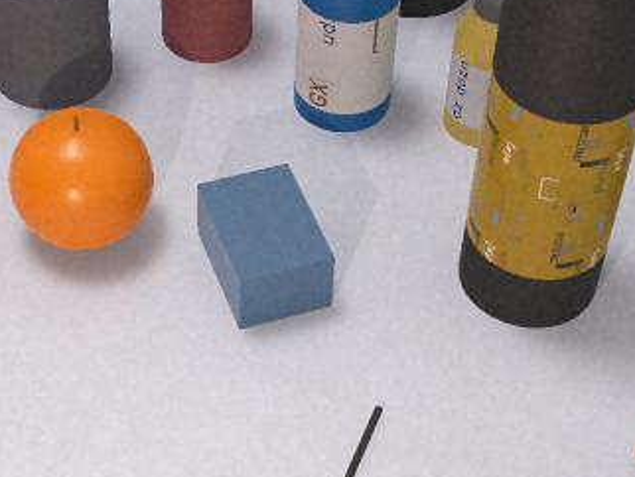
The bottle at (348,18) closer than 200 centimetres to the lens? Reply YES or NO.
YES
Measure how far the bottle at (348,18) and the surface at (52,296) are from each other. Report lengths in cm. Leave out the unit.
22.5
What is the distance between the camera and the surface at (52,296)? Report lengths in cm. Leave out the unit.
83.7
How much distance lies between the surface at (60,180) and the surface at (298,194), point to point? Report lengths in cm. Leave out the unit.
12.9
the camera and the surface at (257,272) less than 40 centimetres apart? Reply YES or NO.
NO
